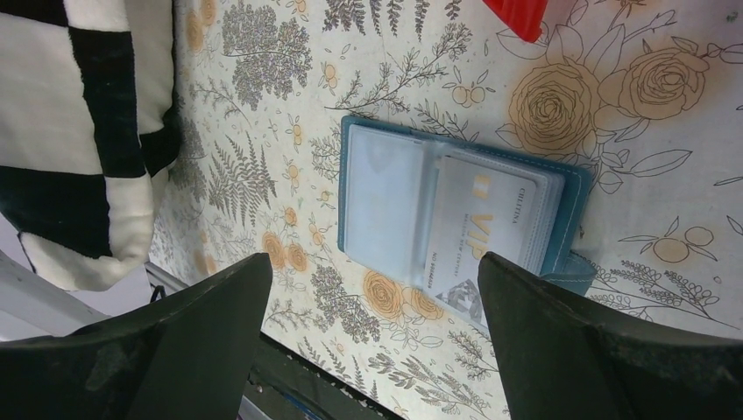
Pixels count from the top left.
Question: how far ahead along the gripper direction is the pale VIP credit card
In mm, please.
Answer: 46 mm

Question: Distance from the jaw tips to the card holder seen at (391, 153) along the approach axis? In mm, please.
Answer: 92 mm

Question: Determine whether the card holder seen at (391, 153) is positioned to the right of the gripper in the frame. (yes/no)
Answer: Yes

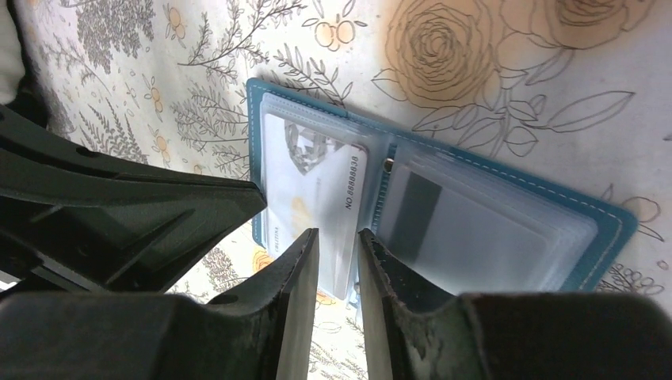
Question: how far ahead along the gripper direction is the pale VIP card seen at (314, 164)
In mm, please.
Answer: 24 mm

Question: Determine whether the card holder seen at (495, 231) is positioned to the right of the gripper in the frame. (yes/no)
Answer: Yes

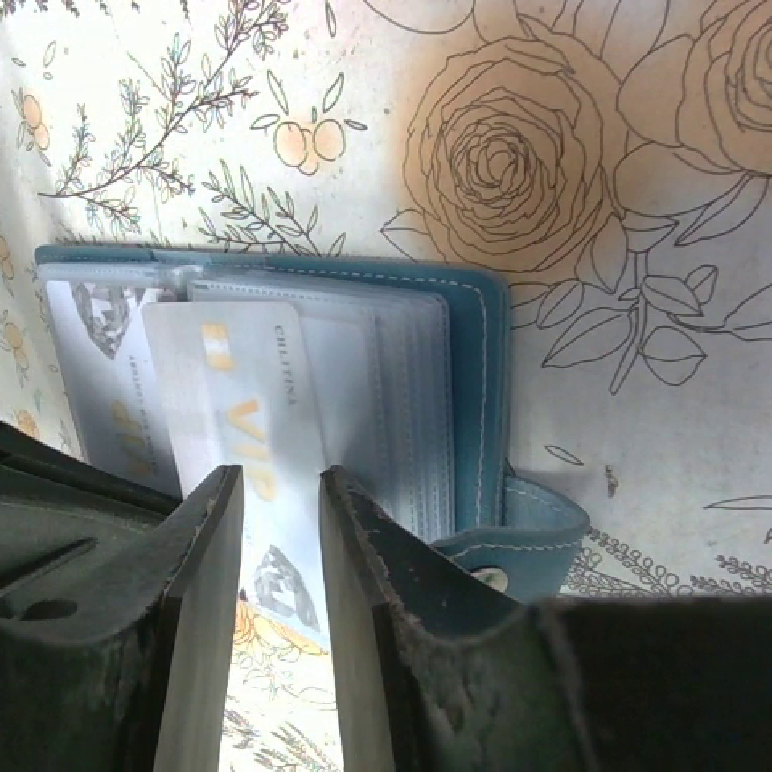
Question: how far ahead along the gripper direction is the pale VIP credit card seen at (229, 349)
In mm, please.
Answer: 29 mm

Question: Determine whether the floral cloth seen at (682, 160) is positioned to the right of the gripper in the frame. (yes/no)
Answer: Yes

